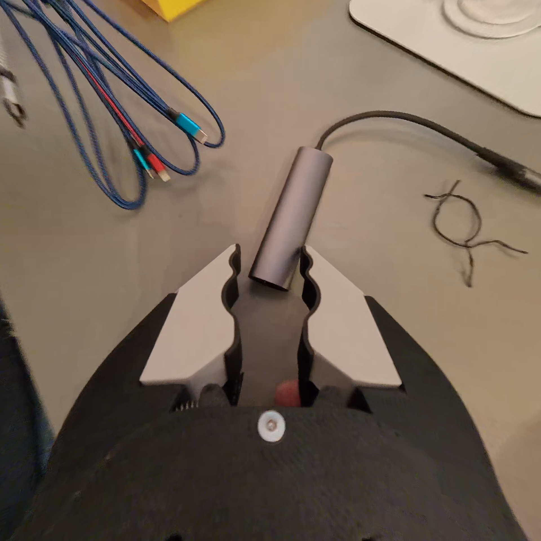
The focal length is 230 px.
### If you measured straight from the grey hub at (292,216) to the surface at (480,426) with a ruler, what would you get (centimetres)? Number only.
16.4

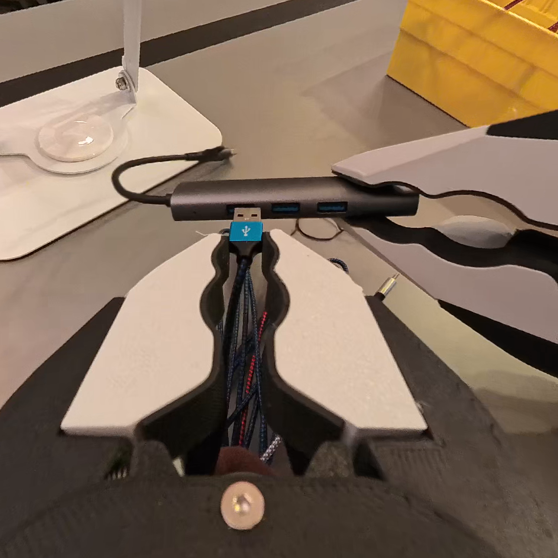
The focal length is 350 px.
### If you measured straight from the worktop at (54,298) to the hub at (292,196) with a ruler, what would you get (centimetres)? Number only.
18.2

